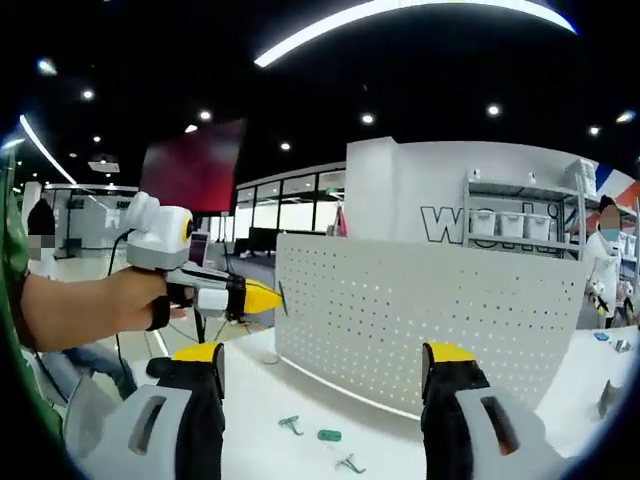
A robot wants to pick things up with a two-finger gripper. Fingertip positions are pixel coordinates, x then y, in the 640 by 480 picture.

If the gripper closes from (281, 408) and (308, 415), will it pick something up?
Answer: No

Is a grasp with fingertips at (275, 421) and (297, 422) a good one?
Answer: No

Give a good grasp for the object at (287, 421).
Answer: [[274, 416], [302, 426]]

